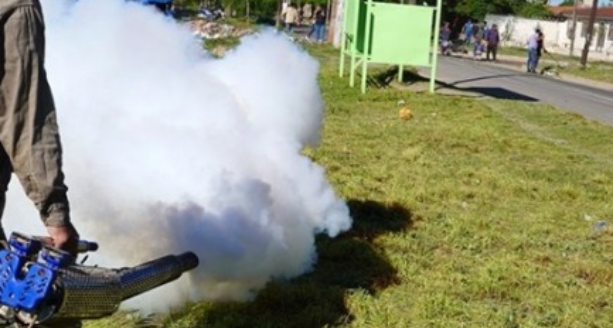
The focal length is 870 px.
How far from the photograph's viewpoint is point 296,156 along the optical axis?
16.5 feet

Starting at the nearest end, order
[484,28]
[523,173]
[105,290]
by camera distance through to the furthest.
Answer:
[105,290] → [523,173] → [484,28]

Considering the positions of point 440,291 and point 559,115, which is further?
point 559,115

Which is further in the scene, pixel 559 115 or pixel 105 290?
pixel 559 115

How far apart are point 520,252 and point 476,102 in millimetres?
9314

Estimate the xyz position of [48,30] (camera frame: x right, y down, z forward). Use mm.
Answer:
(-1265, -659, 4314)

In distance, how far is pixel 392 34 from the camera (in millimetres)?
14991

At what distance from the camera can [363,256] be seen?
18.9 feet

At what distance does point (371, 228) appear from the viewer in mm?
6481

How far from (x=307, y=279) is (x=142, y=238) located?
4.85ft

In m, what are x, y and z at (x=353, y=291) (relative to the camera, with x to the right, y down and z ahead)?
(0.27, 0.73, 5.06)

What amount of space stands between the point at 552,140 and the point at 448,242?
6402mm

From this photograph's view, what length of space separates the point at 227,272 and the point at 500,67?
100 feet

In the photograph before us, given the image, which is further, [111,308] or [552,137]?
[552,137]

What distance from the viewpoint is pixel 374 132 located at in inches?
439

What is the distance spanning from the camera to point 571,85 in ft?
88.1

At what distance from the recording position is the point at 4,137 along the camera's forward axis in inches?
106

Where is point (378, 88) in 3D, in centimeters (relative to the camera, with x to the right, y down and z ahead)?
(134, -140, 1610)

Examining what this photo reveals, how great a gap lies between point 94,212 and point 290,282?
149cm

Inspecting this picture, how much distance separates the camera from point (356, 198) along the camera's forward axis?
23.7 ft

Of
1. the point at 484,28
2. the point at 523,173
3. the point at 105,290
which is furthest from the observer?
the point at 484,28

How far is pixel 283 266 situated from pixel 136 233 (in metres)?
1.11

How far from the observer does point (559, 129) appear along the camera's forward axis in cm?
1335
